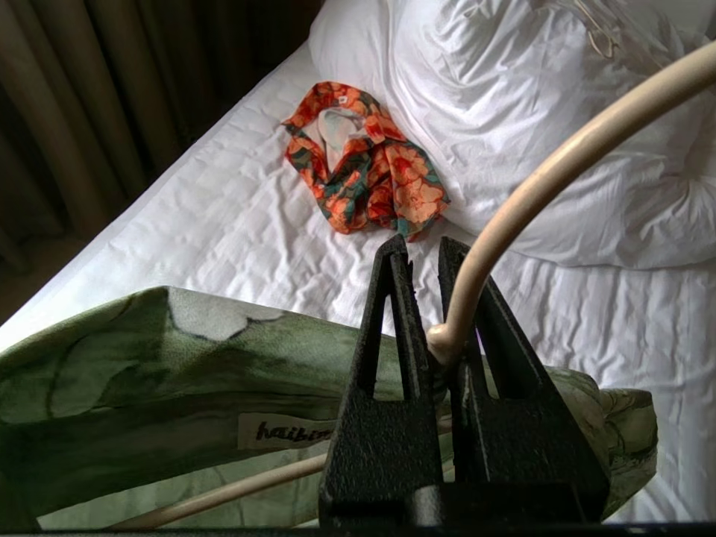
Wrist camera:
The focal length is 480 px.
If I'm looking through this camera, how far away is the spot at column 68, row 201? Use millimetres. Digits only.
1582
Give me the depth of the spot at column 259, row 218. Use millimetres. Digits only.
984
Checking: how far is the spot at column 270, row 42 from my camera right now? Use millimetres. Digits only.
2019
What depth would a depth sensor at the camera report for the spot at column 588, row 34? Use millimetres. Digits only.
825
